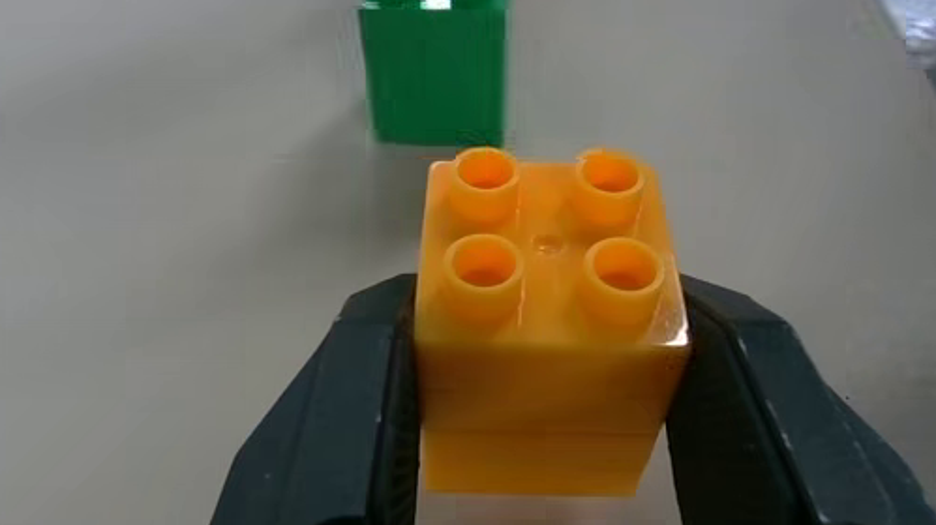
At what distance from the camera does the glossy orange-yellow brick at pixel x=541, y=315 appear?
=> About 0.086 metres.
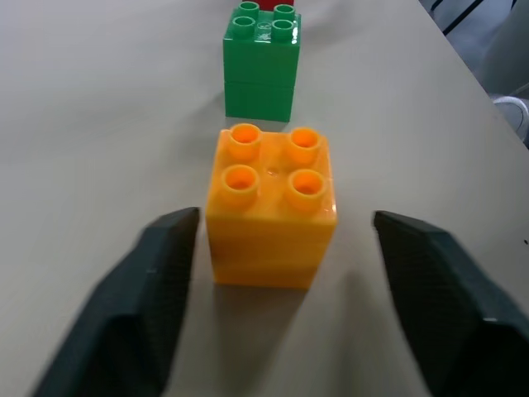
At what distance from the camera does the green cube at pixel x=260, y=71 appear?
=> About 0.140 metres.
